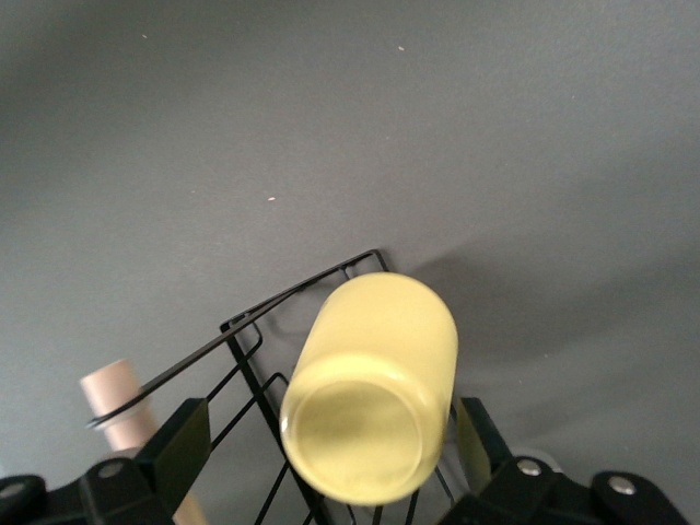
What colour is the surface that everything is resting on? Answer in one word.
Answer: Grey
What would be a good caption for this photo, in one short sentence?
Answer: A robot gripper reaches toward a yellow cup on a black wire rack.
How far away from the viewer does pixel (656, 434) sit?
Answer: Approximately 27.0 centimetres
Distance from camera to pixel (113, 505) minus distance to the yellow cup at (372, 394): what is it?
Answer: Approximately -5.2 centimetres
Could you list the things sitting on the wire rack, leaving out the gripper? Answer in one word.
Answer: Cup
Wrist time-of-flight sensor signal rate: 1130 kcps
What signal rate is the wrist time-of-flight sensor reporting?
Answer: 1130 kcps
